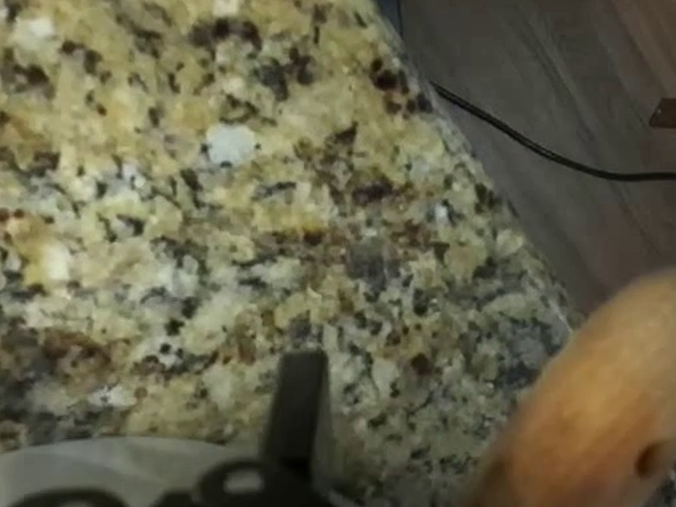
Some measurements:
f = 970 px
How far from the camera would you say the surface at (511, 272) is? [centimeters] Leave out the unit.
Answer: 29
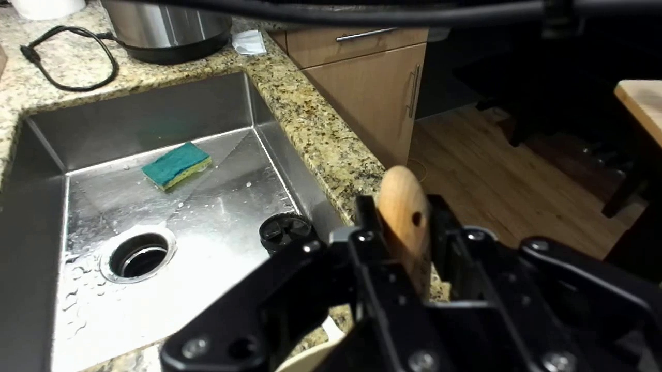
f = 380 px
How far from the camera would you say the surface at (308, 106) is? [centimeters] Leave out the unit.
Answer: 64
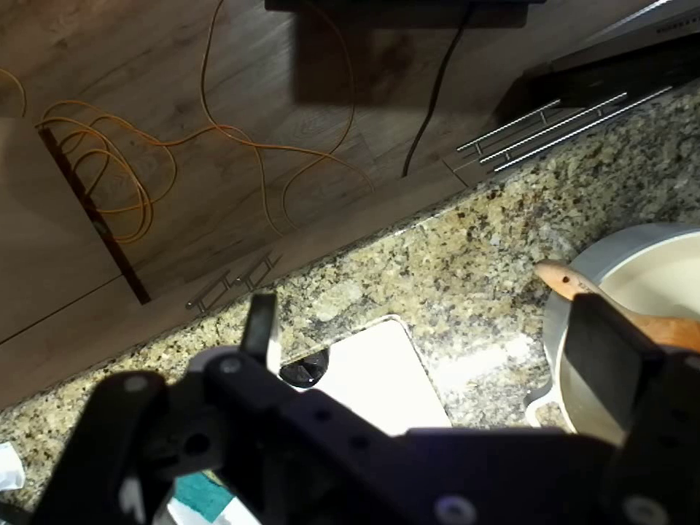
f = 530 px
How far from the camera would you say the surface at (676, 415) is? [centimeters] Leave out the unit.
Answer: 9
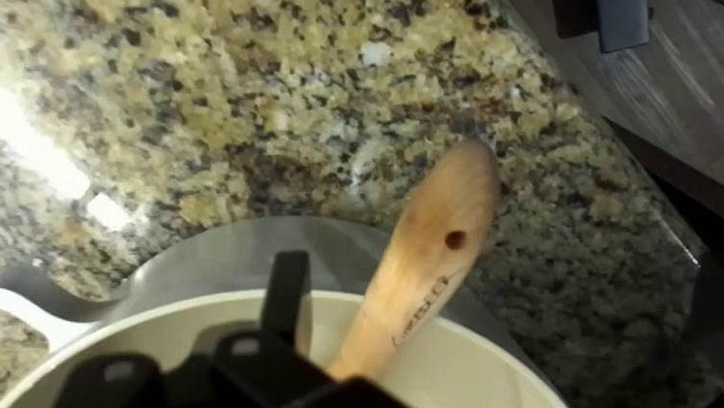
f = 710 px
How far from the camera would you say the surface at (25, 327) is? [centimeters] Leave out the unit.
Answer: 34
